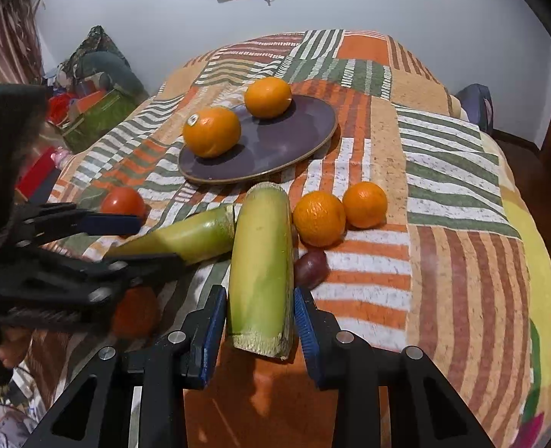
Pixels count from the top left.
Q: What is the direct line distance between the surface at x=451, y=171 and the dark round fruit at x=310, y=269 (millimeters)? No need to be exact. Say it as you would aloud.
A: One hundred seventy-three millimetres.
Q: Quick one: depth of the dark round fruit at x=310, y=269 (millimeters)? No need to be exact. Say it as you would aloud.
A: One hundred thirty-four millimetres.
Q: How far is the surface at x=202, y=49 from the surface at x=133, y=366 (millimeters)? No need to be exact. Say it as you would aloud.
A: One thousand five hundred nineteen millimetres.
Q: Which is farther away in this picture, the surface at x=133, y=366 or the surface at x=451, y=171?
A: The surface at x=451, y=171.
Q: How far off is the surface at x=96, y=80 from whoever took this picture (millimeters)? No need to be exact. Say it as you would aloud.
A: Nine hundred eighty-two millimetres.
Q: Can you tell how far the surface at x=332, y=293 is from the camera (millimeters)? No need to be exact. Say it as you would aloud.
A: One hundred thirty-two millimetres.
Q: is the surface at x=202, y=49 behind the surface at x=126, y=225 depth-wise
(Y/N)
A: Y.
Q: distance from camera to the surface at x=207, y=46 (millimeters)? No need to be exact. Say it as you would aloud.
A: One thousand forty-two millimetres.
